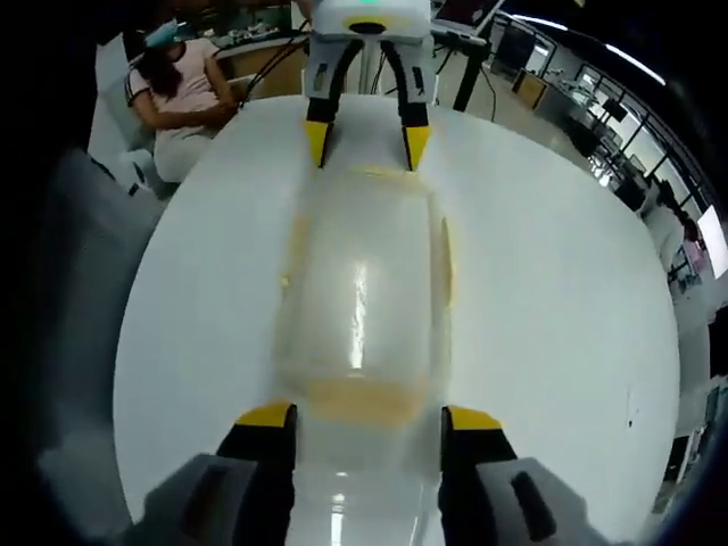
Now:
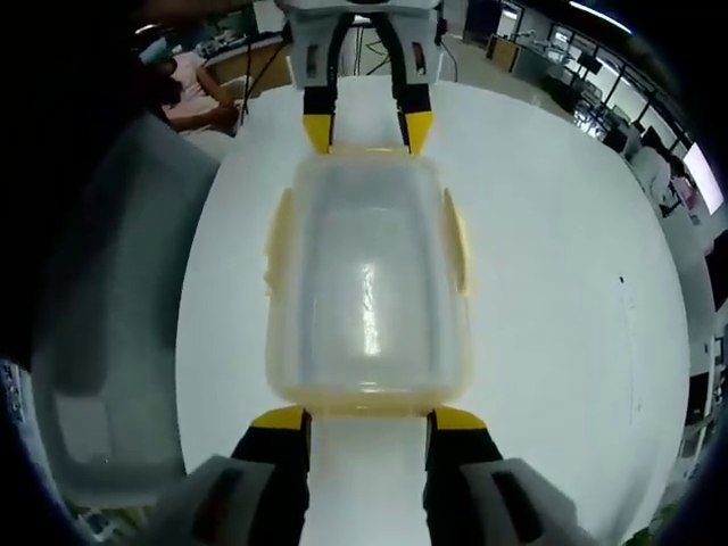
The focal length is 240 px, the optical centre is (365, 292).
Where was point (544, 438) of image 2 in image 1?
out of view
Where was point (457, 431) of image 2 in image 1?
on the gripper
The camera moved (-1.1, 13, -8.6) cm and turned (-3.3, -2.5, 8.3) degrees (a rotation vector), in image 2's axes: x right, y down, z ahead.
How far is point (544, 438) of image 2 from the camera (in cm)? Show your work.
Match in image 1: out of view, so can't triangulate
Depth by eye ≈ 15.1 cm
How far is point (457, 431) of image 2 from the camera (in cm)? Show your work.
Match in image 1: it moves with the camera, so can't triangulate
Depth by eye ≈ 7.8 cm
